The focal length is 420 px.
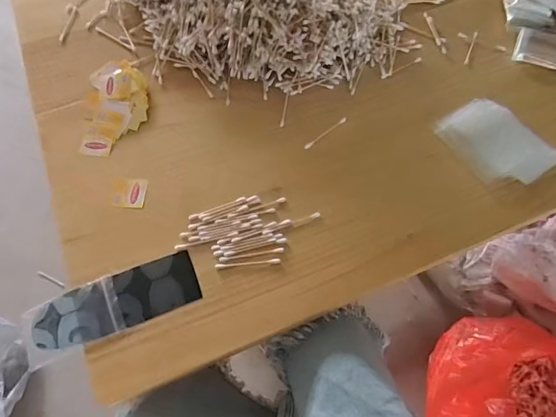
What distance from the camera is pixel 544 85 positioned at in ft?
2.006

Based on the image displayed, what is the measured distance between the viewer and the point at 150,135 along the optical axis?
555 millimetres

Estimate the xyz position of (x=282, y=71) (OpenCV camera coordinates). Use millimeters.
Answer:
(6, -189, 577)

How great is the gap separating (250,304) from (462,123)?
365mm

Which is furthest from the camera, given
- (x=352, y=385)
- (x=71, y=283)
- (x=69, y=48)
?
(x=69, y=48)

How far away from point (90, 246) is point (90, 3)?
0.421 metres

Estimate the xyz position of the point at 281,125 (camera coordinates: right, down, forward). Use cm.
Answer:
(0.5, -11.0, 56.0)

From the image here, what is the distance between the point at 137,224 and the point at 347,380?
0.954 ft

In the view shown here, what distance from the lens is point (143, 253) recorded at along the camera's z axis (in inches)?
18.95

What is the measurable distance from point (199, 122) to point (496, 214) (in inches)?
15.53

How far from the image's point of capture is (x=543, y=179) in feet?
1.710

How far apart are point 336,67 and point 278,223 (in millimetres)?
253

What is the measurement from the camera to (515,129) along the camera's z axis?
0.545m

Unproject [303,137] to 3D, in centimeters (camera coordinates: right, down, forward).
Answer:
(3.4, -9.3, 55.2)

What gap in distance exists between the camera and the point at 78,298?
454mm

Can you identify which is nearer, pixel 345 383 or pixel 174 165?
pixel 345 383

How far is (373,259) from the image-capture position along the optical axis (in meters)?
0.473

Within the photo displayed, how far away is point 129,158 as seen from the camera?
539 mm

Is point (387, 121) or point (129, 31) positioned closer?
point (387, 121)

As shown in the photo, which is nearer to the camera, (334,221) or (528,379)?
(334,221)

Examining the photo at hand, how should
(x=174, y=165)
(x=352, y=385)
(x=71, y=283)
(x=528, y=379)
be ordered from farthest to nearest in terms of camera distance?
(x=528, y=379) > (x=174, y=165) > (x=71, y=283) > (x=352, y=385)

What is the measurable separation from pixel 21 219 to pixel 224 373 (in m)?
0.892

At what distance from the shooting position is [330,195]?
51.6 cm
